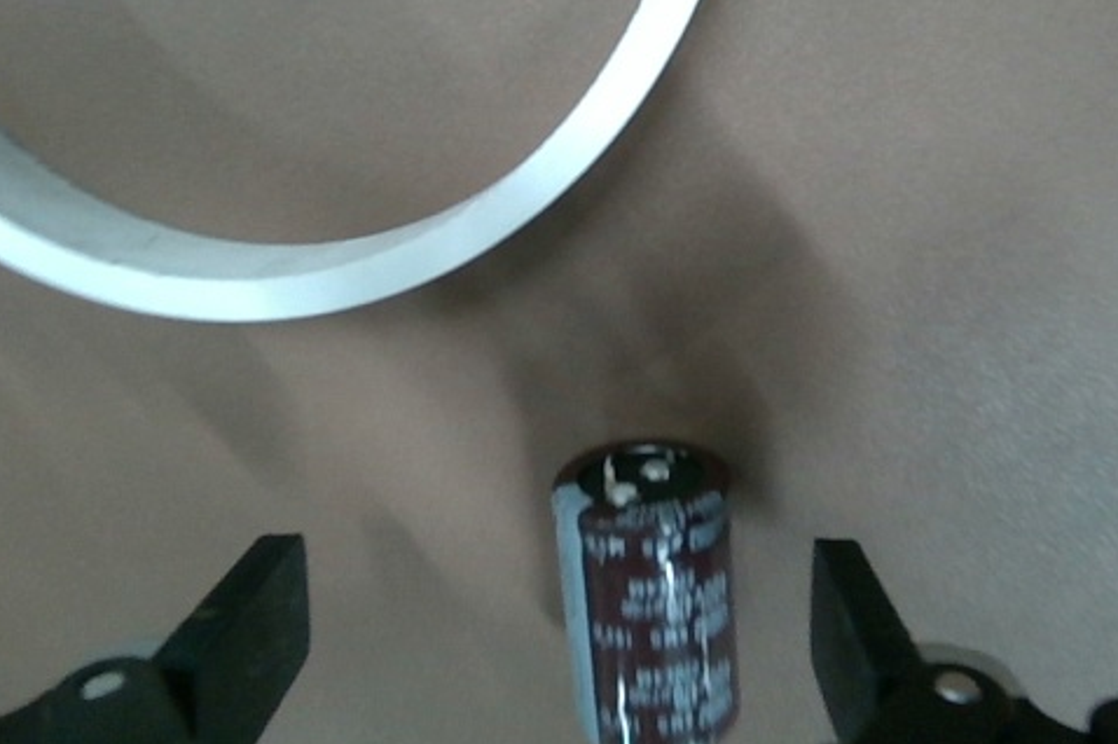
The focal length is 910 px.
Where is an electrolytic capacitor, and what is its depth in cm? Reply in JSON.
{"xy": [649, 602], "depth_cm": 14.8}
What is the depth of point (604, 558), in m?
0.15
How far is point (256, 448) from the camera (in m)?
0.17
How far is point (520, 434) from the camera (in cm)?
17.0
